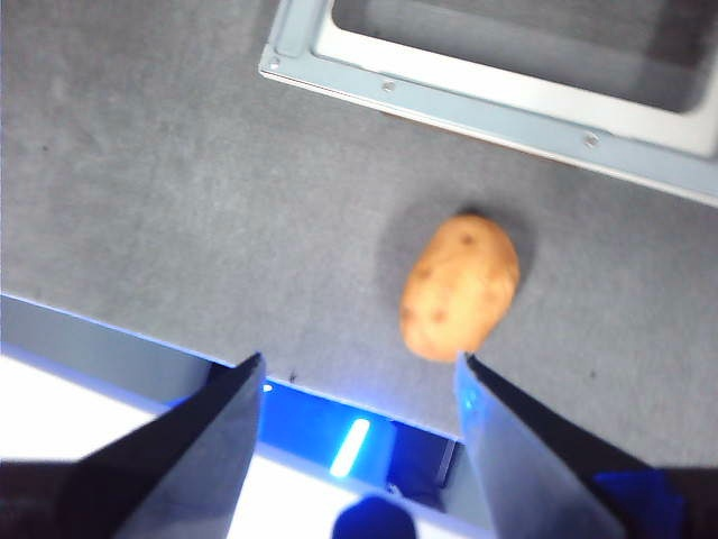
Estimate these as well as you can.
Prompt: the potato, width
Reply in plain English.
Response: I'd say 60mm.

Prompt: So how far away from us is the potato in this picture? Reply in plain English.
Response: Its depth is about 293mm.

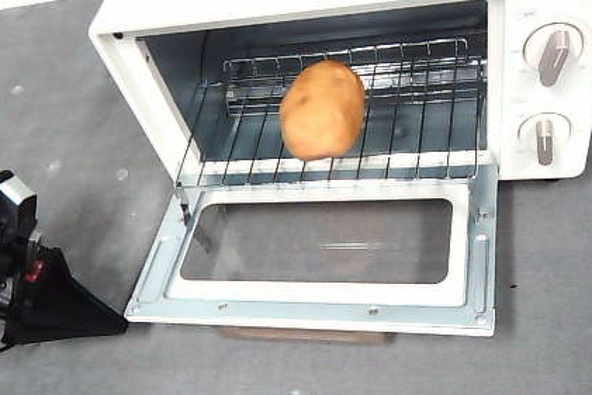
Prompt: So how far away from us is the potato in this picture? Reply in plain English.
Response: Its depth is about 480mm.

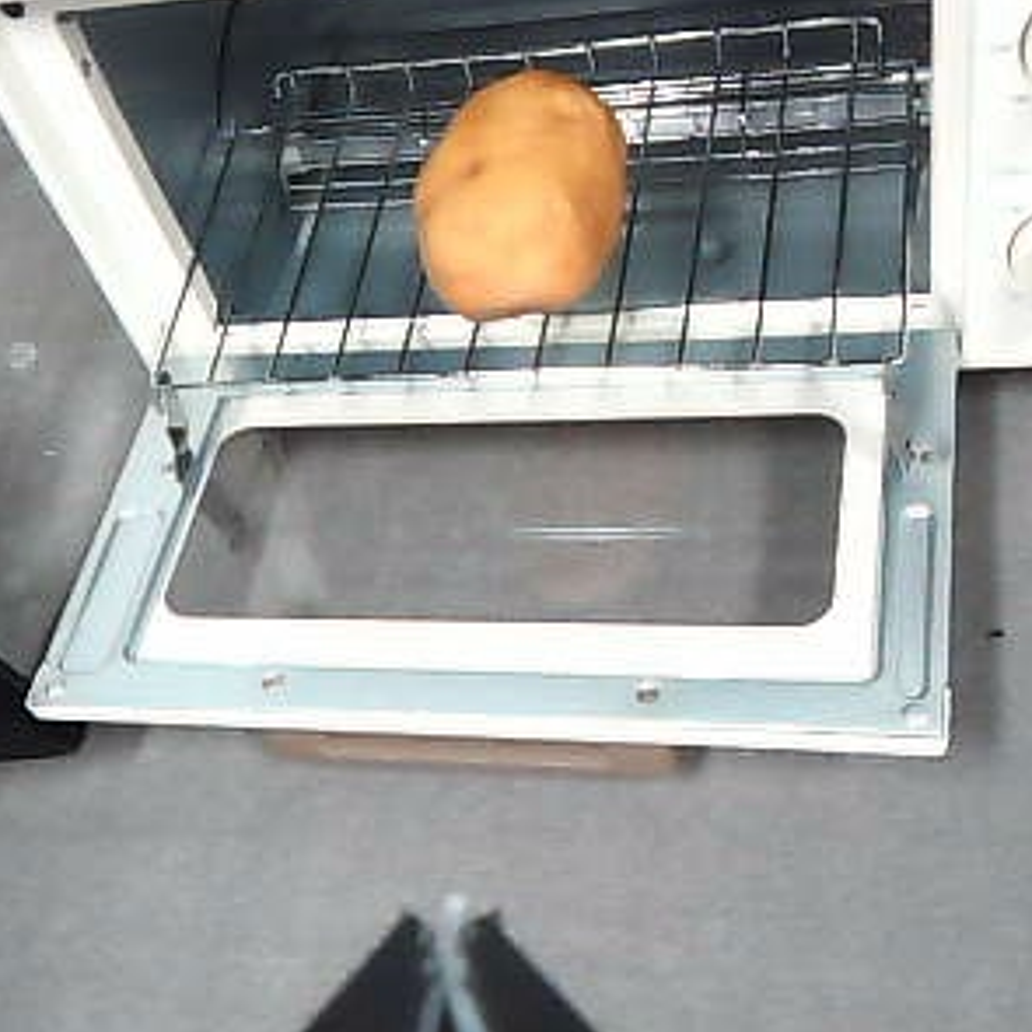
Prompt: So how far away from us is the orange-brown potato in this picture? Reply in plain English.
Response: Its depth is about 481mm.

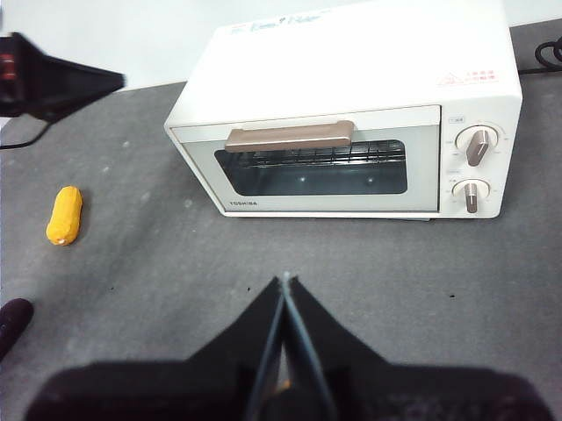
Prompt: So how far away from us is the small yellow lemon-like fruit in this picture? Reply in plain English.
Response: Its depth is about 649mm.

